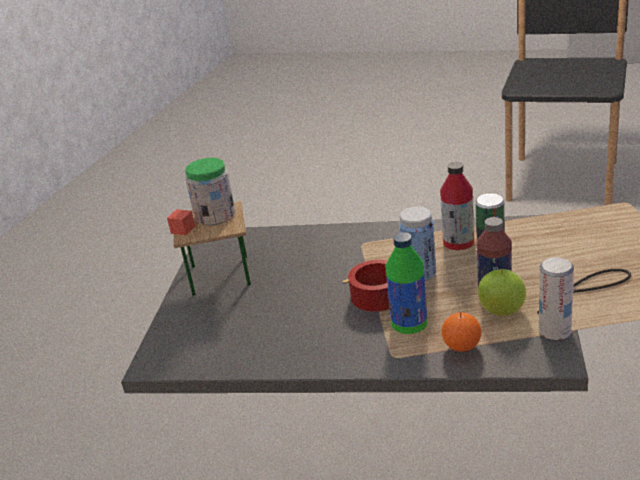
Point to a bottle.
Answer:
[493,249]

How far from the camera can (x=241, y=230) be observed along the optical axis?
1531 millimetres

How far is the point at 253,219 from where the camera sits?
3.42 m

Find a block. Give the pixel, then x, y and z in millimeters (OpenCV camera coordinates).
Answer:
(181, 222), at (-262, -33, 1528)

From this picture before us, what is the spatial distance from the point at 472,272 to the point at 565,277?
285 mm

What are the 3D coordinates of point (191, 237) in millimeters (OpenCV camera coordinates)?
(-244, -5, 1532)

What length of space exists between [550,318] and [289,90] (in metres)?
3.61

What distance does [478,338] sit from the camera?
131.7 centimetres

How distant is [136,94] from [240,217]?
3119mm

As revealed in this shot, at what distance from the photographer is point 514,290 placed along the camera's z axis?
1365 mm

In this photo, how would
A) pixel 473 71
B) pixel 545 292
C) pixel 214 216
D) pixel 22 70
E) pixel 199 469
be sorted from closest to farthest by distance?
pixel 545 292, pixel 214 216, pixel 199 469, pixel 22 70, pixel 473 71

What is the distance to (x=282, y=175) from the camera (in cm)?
375.5

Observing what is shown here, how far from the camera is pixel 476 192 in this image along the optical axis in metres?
3.38

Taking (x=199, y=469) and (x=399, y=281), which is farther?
(x=199, y=469)

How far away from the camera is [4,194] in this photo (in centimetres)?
357.9

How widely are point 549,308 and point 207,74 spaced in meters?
4.20

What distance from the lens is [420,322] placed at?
139.1 cm

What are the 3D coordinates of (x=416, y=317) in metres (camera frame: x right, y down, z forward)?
(0.165, 0.132, 1.382)

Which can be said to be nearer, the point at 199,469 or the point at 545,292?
the point at 545,292
